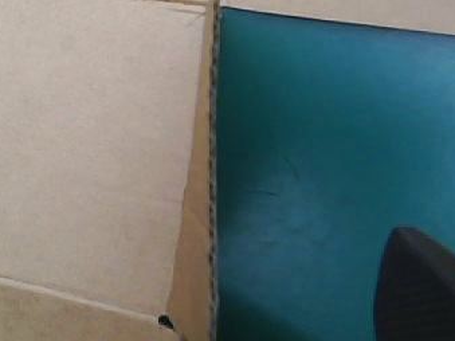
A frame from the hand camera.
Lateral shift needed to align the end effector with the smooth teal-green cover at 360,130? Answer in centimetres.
Looks like 6.3 centimetres right.
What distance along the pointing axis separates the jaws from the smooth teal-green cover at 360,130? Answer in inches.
I'd say 3.7 inches.
